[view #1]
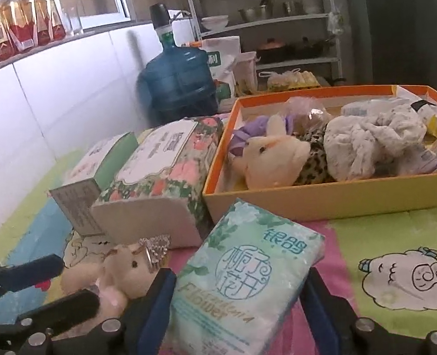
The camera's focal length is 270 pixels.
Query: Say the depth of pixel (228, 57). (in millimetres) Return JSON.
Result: {"estimate_mm": 1285}
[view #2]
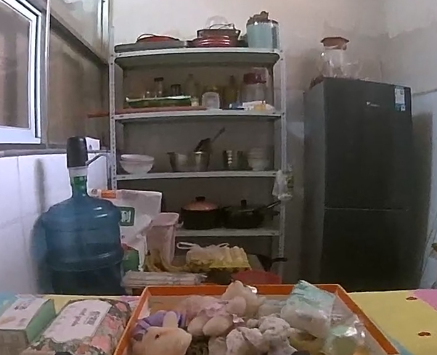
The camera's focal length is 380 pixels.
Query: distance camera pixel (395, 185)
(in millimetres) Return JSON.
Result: {"estimate_mm": 2049}
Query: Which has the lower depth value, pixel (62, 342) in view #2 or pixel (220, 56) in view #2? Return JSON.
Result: {"estimate": "pixel (62, 342) in view #2"}
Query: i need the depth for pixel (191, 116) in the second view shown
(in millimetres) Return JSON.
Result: {"estimate_mm": 2230}
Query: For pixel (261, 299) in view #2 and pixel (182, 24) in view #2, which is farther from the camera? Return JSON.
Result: {"estimate": "pixel (182, 24) in view #2"}
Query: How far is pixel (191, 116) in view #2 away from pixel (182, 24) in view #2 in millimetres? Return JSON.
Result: {"estimate_mm": 761}
